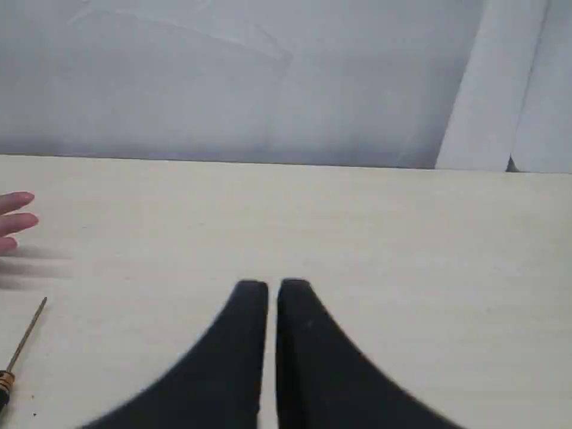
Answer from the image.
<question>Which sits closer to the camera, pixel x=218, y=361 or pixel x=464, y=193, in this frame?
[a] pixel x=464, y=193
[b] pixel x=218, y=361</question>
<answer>[b] pixel x=218, y=361</answer>
